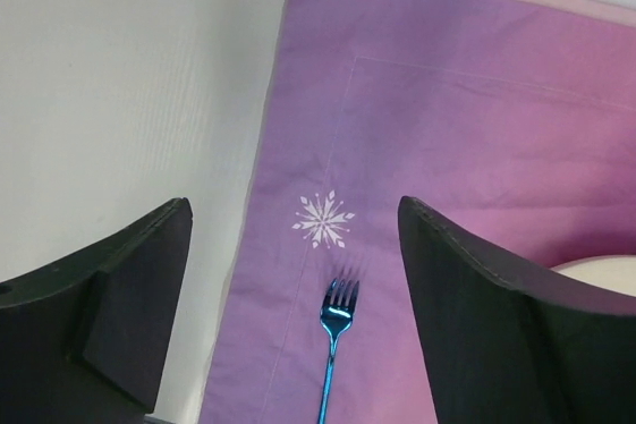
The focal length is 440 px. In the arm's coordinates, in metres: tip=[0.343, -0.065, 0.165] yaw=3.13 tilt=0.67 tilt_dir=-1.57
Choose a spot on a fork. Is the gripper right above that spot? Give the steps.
Fork: pixel (341, 298)
Spot straight below the gripper: (298, 136)
Gap right in the picture ~ 0.030 m
Gap up in the picture ~ -0.118 m
Picture right, in the arm's axes = (cos(yaw), sin(yaw)) = (cos(3.13), sin(3.13)) = (-1.000, 0.012)
Picture up, in the arm's axes = (-sin(yaw), cos(yaw)) = (-0.012, -1.000)
Move = gap right * picture right + gap up * picture up = 0.030 * (-1.000, 0.012) + (-0.118) * (-0.012, -1.000) = (-0.029, 0.118) m
Target = tip + move = (0.343, -0.065) + (-0.029, 0.118) = (0.314, 0.053) m
Length of the move = sqrt((-0.029)**2 + 0.118**2) = 0.122 m
Lined up (within 0.02 m)? 0.122 >= 0.02, so no
